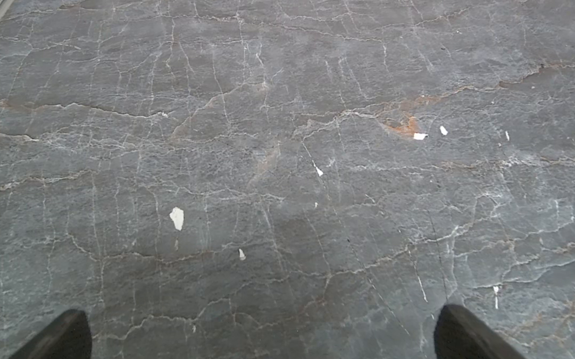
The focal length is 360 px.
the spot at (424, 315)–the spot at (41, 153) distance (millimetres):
194
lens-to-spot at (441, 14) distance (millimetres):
239
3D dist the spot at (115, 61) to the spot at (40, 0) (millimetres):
86
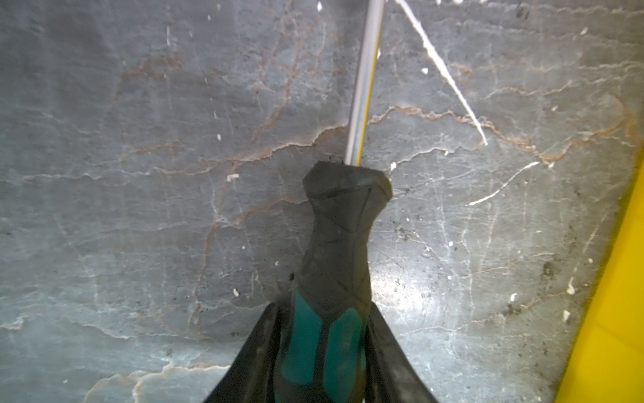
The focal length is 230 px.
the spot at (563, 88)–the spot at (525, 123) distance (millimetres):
19
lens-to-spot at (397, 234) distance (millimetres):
93
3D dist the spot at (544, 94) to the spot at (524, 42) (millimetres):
20
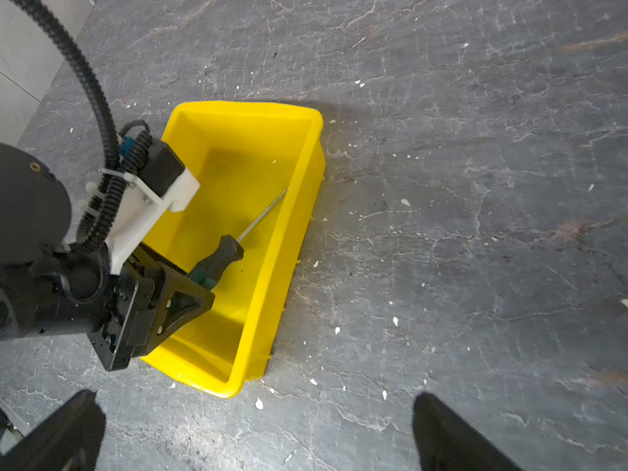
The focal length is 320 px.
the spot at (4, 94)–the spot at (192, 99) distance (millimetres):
480
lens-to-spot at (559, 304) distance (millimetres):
278
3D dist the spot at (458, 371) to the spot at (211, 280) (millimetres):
217
